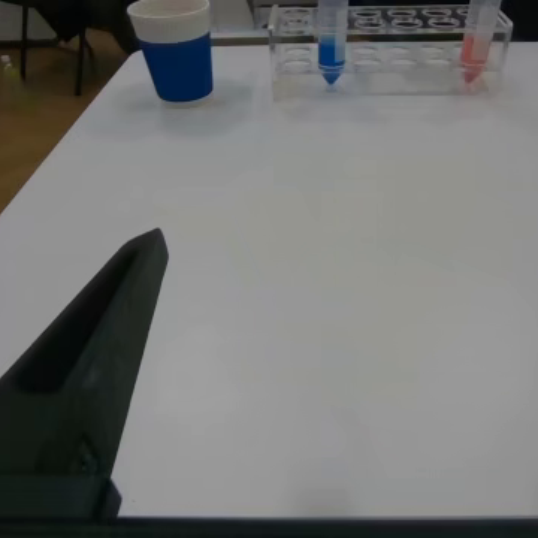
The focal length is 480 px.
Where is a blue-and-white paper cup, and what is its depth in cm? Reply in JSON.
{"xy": [187, 57], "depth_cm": 46.3}
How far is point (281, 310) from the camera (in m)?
0.295
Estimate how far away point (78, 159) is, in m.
0.428
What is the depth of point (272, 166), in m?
0.415
